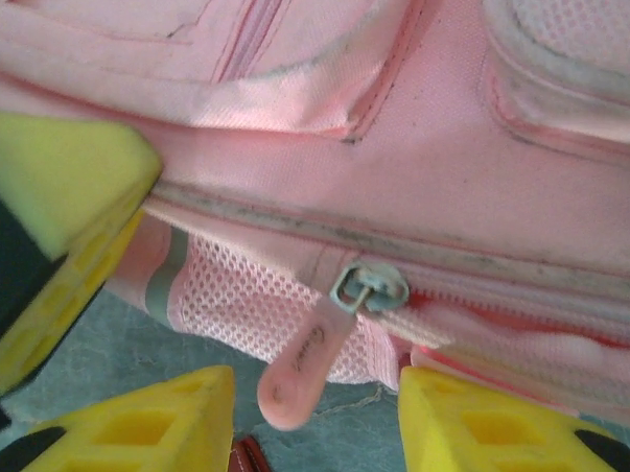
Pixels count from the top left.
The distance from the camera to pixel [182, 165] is 11.3 centimetres.
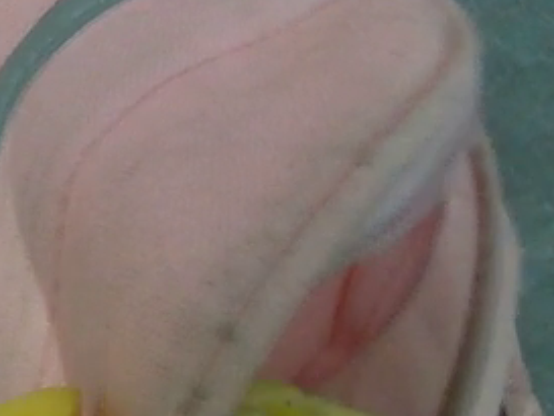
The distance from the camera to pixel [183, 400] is 8.1 centimetres.
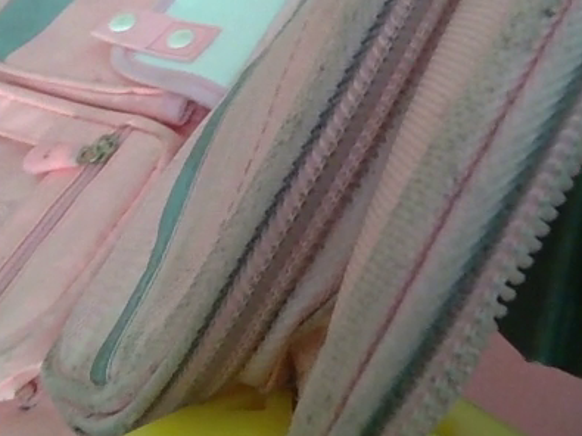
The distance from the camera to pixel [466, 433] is 6.8 centimetres.
